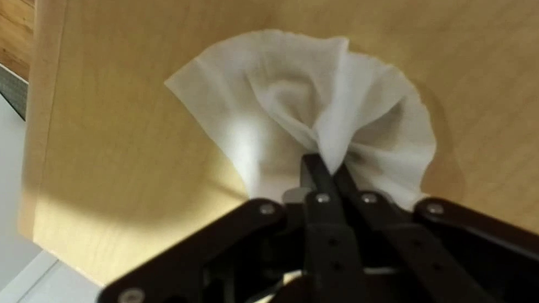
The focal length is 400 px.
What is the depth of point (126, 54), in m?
0.180
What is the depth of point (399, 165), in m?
0.149
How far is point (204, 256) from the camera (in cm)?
9.9
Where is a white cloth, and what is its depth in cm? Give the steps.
Position in the image: (303, 106)
Edge pixels: (186, 107), (431, 127)
Size in the image = √((431 - 186)² + (127 - 107)²) = 246 px
Physical size ≈ 10.0 cm
Distance from the camera = focal length × physical size / size in the image = 400 × 10.0 / 246 = 16.3 cm
